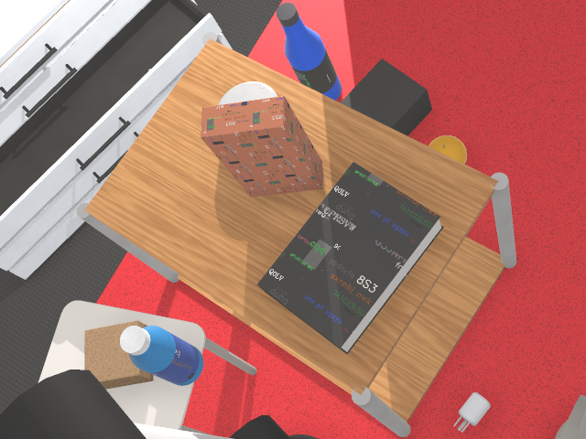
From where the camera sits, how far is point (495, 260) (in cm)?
120.2

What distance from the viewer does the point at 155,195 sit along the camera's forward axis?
1061 mm

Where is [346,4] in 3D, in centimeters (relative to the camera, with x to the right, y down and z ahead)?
(9.3, -37.6, 144.6)

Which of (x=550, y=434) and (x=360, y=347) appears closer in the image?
(x=360, y=347)

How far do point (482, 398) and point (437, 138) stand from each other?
1.281 ft

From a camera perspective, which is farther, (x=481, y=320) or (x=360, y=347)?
(x=481, y=320)

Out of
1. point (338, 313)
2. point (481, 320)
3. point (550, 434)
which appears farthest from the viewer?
point (481, 320)

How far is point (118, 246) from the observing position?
7.380 ft

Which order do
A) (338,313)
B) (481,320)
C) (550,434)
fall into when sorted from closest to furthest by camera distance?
1. (338,313)
2. (550,434)
3. (481,320)

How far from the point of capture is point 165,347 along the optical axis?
916 mm

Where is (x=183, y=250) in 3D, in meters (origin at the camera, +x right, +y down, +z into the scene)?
(-0.135, 0.038, 1.021)

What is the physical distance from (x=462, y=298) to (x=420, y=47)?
0.44 meters

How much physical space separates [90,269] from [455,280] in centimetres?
130.5

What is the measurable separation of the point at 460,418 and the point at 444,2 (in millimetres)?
690

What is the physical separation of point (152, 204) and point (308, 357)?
29.2 cm

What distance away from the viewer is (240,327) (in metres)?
1.28

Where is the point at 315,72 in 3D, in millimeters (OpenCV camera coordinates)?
(35, -229, 1290)

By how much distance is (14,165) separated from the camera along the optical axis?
7.152 ft

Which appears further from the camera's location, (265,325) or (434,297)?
(434,297)

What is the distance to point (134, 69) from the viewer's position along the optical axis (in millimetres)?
2183

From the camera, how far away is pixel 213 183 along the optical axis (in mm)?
1043

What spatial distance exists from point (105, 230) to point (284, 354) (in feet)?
1.08

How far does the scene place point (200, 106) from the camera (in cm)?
109.1
